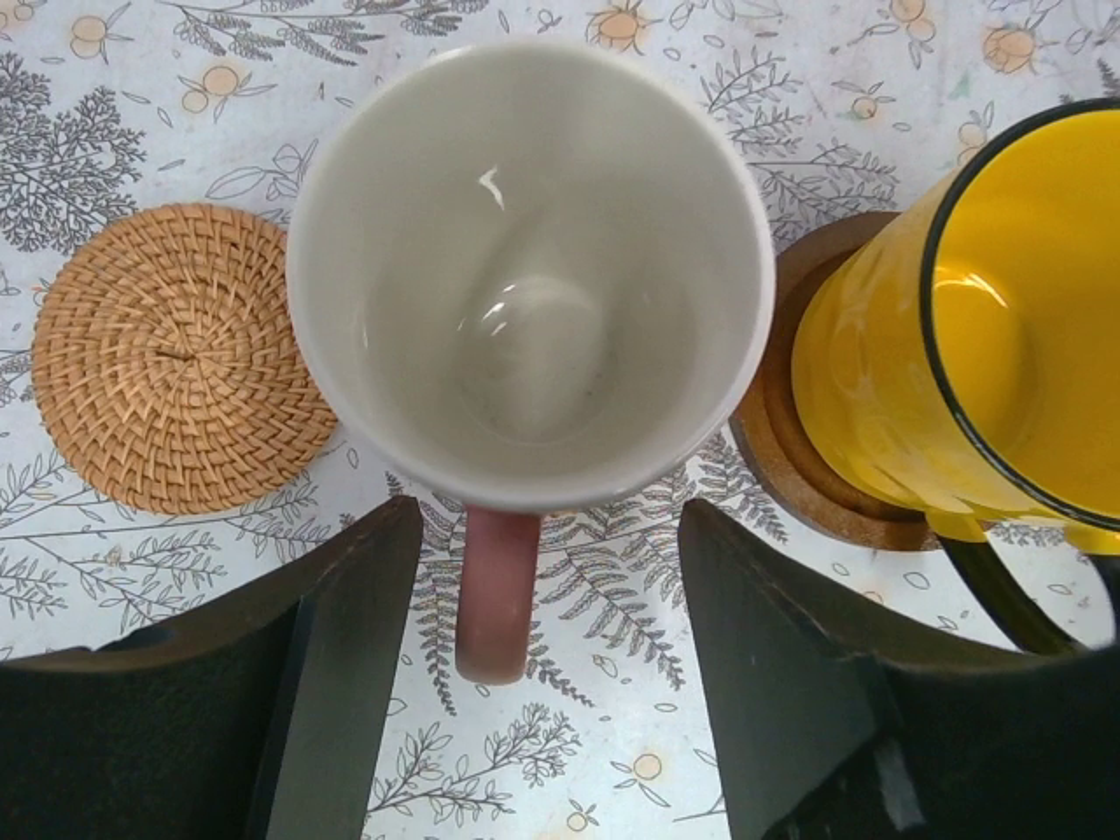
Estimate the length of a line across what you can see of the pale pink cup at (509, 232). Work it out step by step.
Physical span ≈ 7.9 cm
Edges: (427, 66), (637, 489)
Span in the image = √((637 − 427)² + (489 − 66)²) = 472 px
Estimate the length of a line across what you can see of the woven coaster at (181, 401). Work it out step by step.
Physical span ≈ 9.8 cm
Edges: (133, 216), (213, 510)
Span in the image = √((213 − 133)² + (510 − 216)²) = 305 px
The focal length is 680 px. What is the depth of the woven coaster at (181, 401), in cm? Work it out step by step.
Depth = focal length × physical span / span in the image = 680 × 9.8 / 305 = 21.8 cm
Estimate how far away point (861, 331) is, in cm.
15.8
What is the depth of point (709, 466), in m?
0.221
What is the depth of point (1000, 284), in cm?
20.8
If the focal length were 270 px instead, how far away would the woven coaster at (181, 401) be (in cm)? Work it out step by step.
Depth = focal length × physical span / span in the image = 270 × 9.8 / 305 = 8.7 cm
